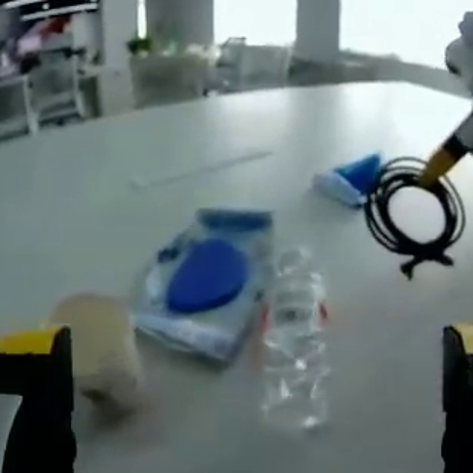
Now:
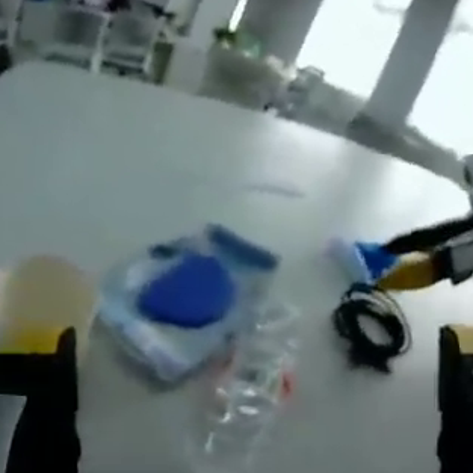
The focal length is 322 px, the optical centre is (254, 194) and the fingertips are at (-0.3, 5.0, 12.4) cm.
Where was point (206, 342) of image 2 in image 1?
[240, 310]
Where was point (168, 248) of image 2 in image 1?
[172, 248]
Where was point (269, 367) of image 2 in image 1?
[305, 303]
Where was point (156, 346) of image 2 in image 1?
[199, 334]
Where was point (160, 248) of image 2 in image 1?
[166, 251]
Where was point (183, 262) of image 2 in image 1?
[190, 254]
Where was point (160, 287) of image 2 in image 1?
[181, 283]
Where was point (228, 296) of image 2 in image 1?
[242, 264]
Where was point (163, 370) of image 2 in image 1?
[214, 352]
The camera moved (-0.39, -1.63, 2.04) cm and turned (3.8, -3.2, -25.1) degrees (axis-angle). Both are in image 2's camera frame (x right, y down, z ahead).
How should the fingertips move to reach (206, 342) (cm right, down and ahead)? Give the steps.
Same point in image 1: (240, 310)
Lens distortion: too large to triangulate
Depth ≈ 26.2 cm
Right of the camera ≈ -4.3 cm
Down from the camera ≈ 13.1 cm
Offset = (right, down, depth) − fingertips = (-4.3, 13.1, 26.2) − (-0.3, 5.0, 12.4) = (-4.0, 8.1, 13.8) cm
Between the fingers? no
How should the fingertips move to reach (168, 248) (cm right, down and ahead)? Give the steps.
Same point in image 1: (172, 248)
Lens distortion: too large to triangulate
Depth ≈ 34.8 cm
Right of the camera ≈ -9.6 cm
Down from the camera ≈ 6.0 cm
Offset = (right, down, depth) − fingertips = (-9.6, 6.0, 34.8) − (-0.3, 5.0, 12.4) = (-9.3, 1.0, 22.4) cm
Between the fingers? no
